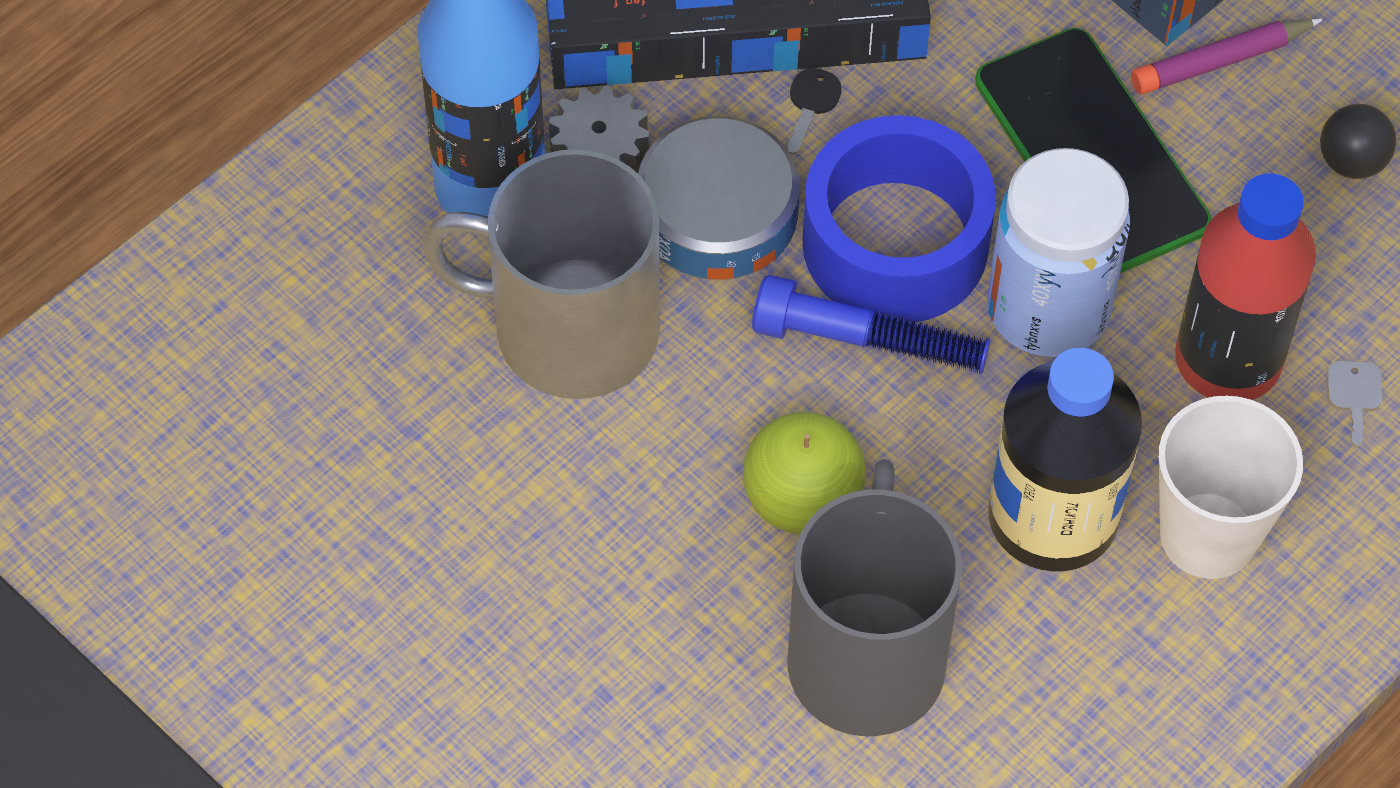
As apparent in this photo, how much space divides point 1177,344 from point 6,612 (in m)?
0.610

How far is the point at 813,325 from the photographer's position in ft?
5.974

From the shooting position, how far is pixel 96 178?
9.535 ft

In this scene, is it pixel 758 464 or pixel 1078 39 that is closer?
pixel 758 464

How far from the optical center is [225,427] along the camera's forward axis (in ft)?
5.947

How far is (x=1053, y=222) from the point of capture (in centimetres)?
174.8

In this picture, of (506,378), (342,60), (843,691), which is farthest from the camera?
(342,60)

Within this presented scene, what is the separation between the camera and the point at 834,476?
1743 millimetres

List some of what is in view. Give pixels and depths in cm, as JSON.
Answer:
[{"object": "bolt", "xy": [859, 326], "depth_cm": 181.7}, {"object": "gear", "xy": [601, 126], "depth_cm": 188.4}]

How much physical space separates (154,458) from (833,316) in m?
0.354

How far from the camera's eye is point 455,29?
1.734m

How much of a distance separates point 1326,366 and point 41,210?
4.495 ft

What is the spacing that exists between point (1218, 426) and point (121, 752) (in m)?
0.559

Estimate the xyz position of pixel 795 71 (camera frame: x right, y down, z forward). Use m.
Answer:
(0.052, -0.175, 1.922)

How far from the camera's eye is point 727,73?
1.919 metres

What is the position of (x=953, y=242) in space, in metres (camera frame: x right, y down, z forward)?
(0.130, -0.078, 1.814)

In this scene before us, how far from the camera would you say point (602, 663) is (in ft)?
5.740
